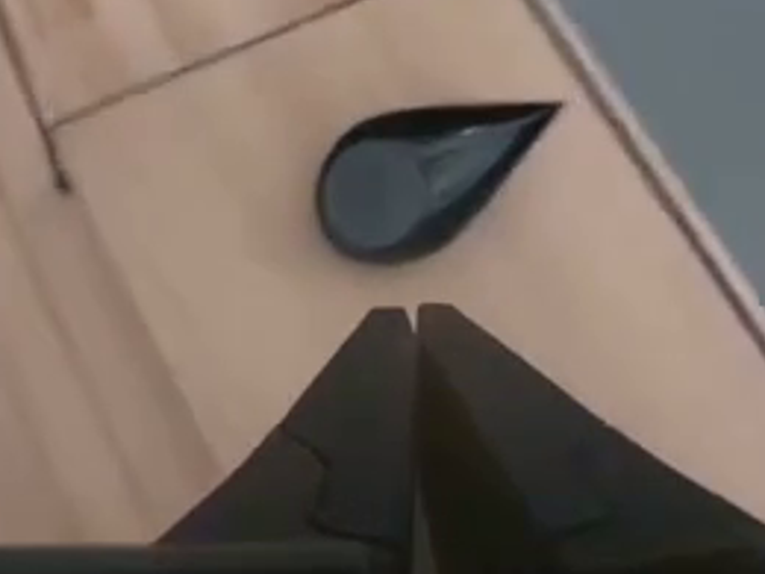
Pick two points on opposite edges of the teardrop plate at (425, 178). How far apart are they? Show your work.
Real span: about 4.9 cm
Opposite edges: (435, 107), (442, 242)
Apparent span = sqrt((442 - 435)^2 + (242 - 107)^2) = 135 px
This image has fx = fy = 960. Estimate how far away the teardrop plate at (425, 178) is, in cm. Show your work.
Depth = focal length * real span / apparent span = 960 * 4.9 / 135 = 34.8 cm
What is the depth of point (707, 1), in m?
1.513
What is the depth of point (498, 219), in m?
0.356
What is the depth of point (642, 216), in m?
0.367
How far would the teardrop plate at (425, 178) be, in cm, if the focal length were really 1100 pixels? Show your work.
Depth = focal length * real span / apparent span = 1100 * 4.9 / 135 = 39.9 cm
